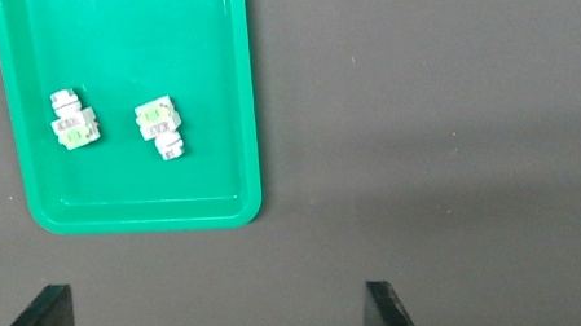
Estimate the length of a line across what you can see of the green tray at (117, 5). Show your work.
True size: about 26.1 cm
Opposite edges: (5, 86), (250, 60)
Apparent size = sqrt((250 - 5)^2 + (86 - 60)^2) = 246 px
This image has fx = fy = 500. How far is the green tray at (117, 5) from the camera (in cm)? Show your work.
Distance from the camera = focal length * true size / apparent size = 500 * 26.1 / 246 = 53.0 cm
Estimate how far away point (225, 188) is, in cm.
56.0
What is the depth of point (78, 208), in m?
0.577
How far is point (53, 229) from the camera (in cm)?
56.3
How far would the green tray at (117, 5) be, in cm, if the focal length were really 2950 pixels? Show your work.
Distance from the camera = focal length * true size / apparent size = 2950 * 26.1 / 246 = 313.0 cm
